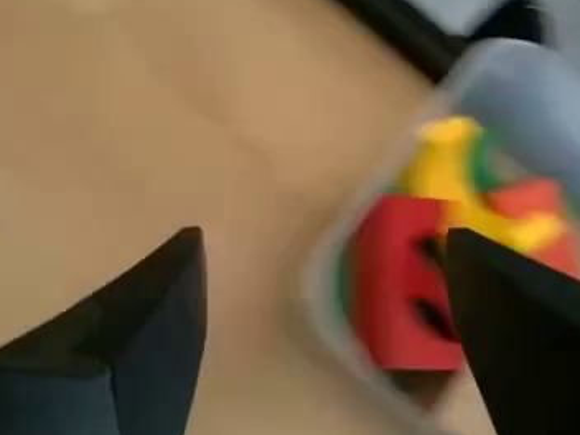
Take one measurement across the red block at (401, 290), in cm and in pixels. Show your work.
Physical size ≈ 5.9 cm
Edges: (389, 197), (413, 370)
Apparent size = √((413 - 389)² + (370 - 197)²) = 175 px
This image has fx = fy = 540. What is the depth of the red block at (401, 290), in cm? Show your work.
Depth = focal length · physical size / apparent size = 540 · 5.9 / 175 = 18.2 cm
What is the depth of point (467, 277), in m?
0.094
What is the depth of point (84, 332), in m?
0.066
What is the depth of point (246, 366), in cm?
22.9
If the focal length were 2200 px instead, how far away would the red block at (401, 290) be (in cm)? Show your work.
Depth = focal length · physical size / apparent size = 2200 · 5.9 / 175 = 74.2 cm
